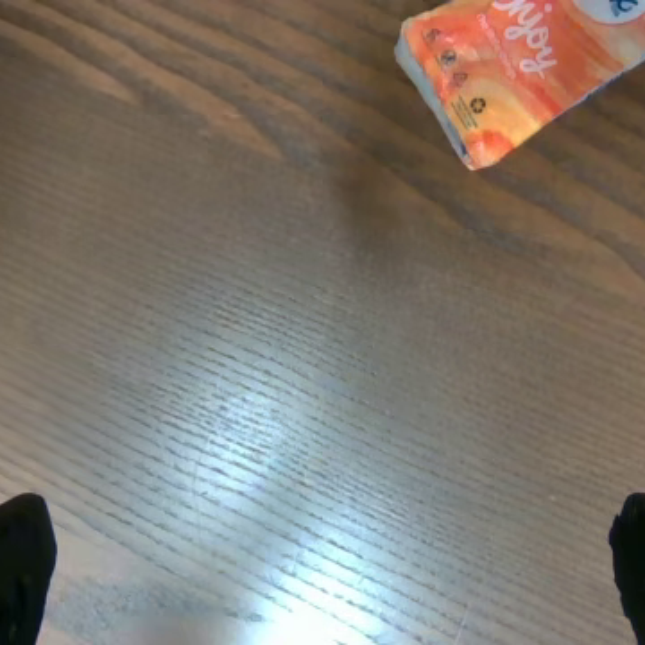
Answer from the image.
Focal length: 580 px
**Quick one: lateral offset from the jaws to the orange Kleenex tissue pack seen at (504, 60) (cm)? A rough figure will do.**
Right: 5 cm

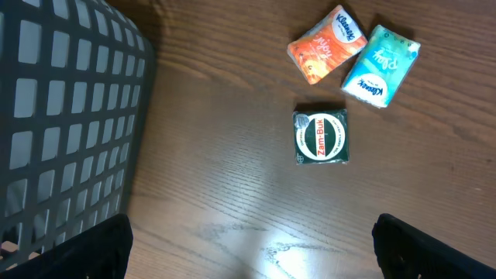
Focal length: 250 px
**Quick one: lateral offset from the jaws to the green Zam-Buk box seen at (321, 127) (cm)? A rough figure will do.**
Right: 8 cm

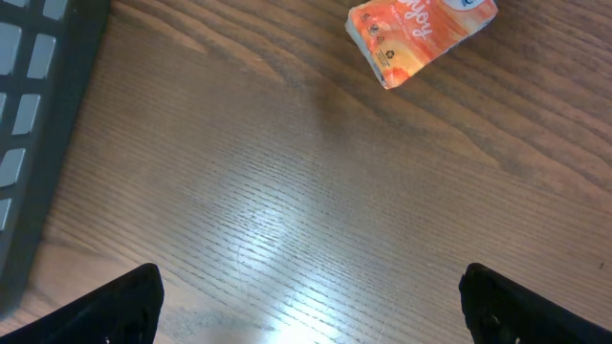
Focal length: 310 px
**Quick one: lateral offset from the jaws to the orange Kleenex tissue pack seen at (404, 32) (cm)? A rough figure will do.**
Right: 6 cm

